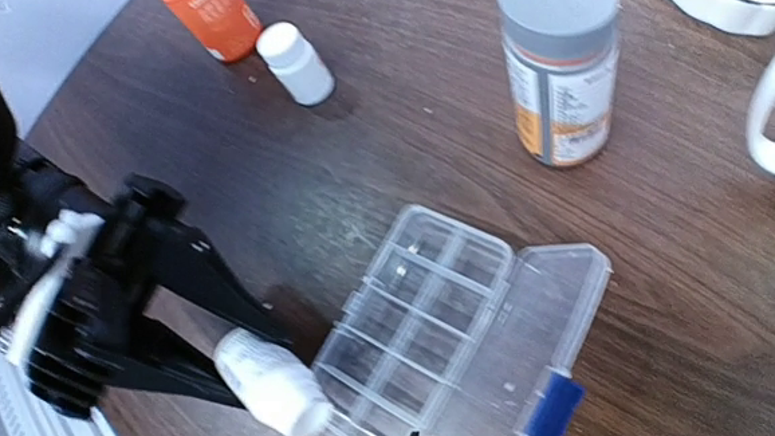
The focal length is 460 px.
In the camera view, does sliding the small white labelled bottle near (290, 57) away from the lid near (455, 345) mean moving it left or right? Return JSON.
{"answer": "left"}
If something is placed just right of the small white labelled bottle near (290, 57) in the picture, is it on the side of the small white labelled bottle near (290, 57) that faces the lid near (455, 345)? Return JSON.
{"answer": "yes"}
